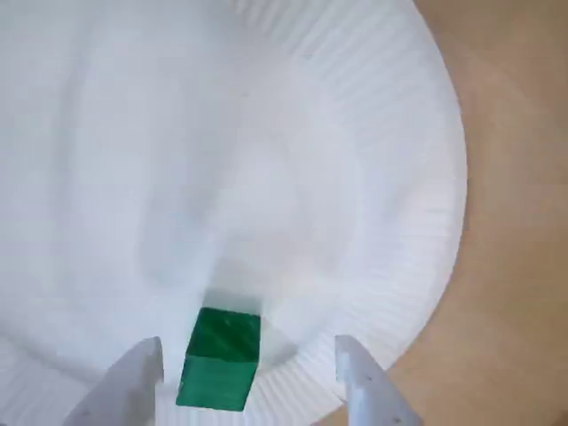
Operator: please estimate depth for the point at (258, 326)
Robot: 0.116 meters.
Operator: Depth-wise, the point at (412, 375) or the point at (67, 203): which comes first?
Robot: The point at (67, 203).
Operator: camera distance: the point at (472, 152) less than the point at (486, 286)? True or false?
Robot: True.
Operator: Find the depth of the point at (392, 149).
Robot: 0.099 meters.
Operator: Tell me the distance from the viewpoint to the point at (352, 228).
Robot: 0.111 meters.
